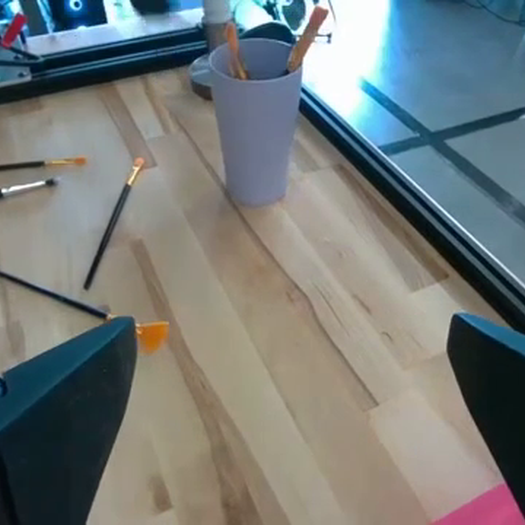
tool tip to the lilac plastic cup at x=257, y=101, distance please
In centimetres, please. -> 29.0
